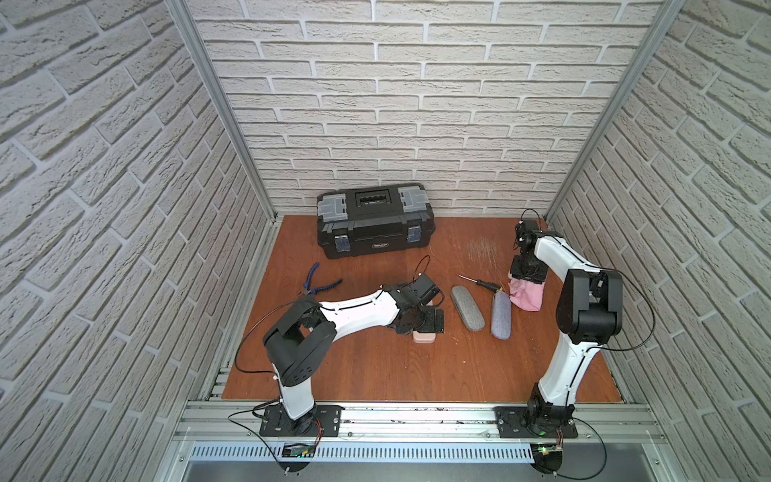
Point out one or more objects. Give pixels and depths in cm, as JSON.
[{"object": "black plastic toolbox", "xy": [372, 220], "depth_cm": 97.4}]
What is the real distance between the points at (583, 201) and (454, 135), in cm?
52.9
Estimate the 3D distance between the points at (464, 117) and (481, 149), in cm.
14.5
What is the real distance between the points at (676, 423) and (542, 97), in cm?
93.5
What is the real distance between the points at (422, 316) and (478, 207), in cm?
65.2
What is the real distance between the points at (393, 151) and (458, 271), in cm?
49.2
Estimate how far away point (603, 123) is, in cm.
91.8
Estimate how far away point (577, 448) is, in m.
0.725
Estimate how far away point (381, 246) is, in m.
1.058
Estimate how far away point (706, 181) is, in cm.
62.8
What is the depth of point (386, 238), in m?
1.015
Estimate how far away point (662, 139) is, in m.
0.736
